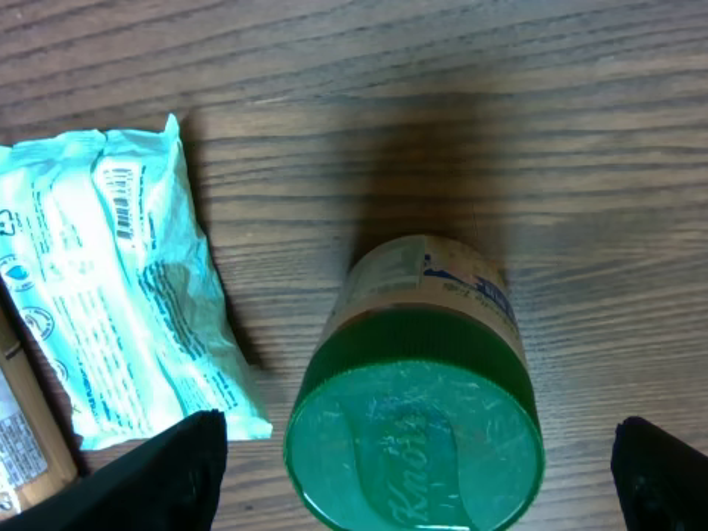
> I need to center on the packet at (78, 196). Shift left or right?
Left
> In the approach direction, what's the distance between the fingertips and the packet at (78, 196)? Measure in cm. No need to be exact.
About 8 centimetres
